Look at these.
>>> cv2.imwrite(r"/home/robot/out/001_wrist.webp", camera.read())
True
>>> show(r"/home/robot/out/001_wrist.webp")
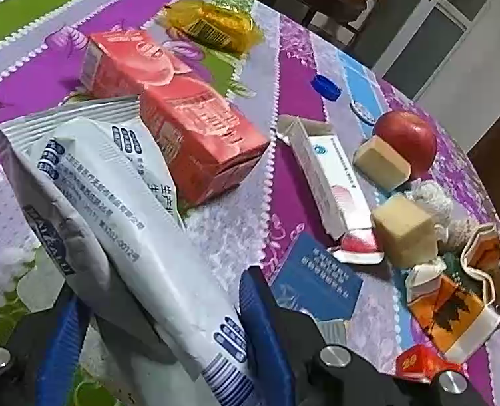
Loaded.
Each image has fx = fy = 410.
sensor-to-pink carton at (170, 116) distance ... 235 mm
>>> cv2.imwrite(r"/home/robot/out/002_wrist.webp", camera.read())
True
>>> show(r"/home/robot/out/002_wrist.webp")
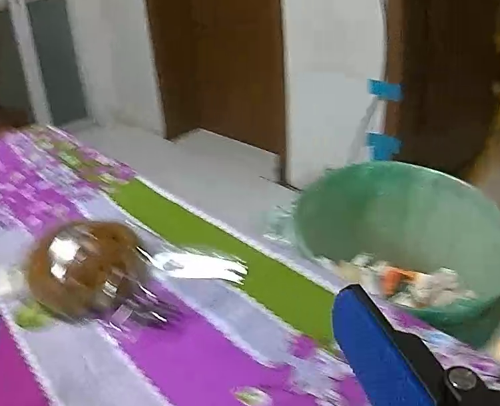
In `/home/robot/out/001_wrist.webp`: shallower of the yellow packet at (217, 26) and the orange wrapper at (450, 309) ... The orange wrapper
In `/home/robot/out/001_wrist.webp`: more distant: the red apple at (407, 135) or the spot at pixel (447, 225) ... The red apple at (407, 135)
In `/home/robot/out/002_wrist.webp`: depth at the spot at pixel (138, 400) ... 226 mm
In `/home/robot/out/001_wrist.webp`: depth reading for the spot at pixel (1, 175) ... 188 mm
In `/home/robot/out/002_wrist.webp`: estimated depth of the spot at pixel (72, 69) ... 2446 mm
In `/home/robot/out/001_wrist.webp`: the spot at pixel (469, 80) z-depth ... 2439 mm
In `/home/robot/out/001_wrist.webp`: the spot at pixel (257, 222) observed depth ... 274 mm
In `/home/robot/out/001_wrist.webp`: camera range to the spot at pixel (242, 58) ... 451 mm
